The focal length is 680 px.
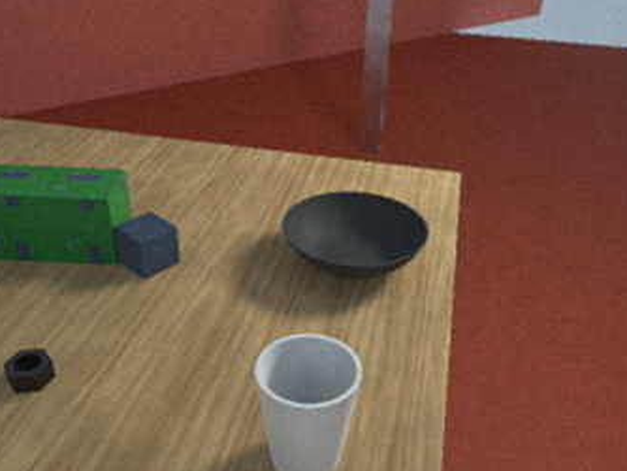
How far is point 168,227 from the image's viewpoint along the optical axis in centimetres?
66.8

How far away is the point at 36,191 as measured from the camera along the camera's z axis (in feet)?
2.15

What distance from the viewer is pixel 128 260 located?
671 millimetres

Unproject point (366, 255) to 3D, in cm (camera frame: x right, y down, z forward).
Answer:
(5.5, 2.1, 70.8)

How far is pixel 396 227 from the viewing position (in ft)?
2.39

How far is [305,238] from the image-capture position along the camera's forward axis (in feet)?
2.35

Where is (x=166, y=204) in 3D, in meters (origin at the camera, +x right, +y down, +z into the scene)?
(-0.172, -0.036, 0.796)

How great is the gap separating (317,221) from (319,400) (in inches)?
10.95

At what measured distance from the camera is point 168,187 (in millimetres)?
833

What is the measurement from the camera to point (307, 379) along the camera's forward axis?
0.49 metres

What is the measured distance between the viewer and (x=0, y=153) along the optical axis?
900mm

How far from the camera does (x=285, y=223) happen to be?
687mm

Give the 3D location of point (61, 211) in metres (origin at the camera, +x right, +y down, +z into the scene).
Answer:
(-0.243, -0.023, 0.655)
